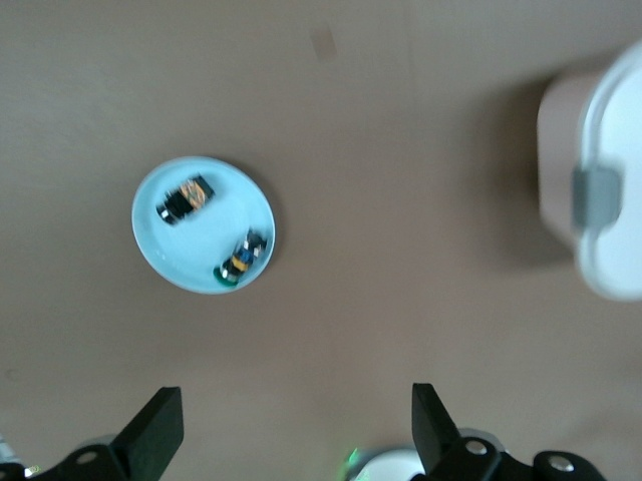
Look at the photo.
Input: Find the depth of the blue plate at 191,246. Measure in m.
Output: about 0.531m
Input: From the camera's point of view, is the spot at 406,217 or the spot at 251,425 farther away?
Output: the spot at 251,425
Input: the spot at 290,438 or the spot at 270,142 nearer to camera
Output: the spot at 270,142
Input: Guess how far the spot at 596,367 is from the lens. Measure in m.
Output: about 0.607m
Input: distance camera the spot at 542,53
Measure in m.
Output: about 0.440m
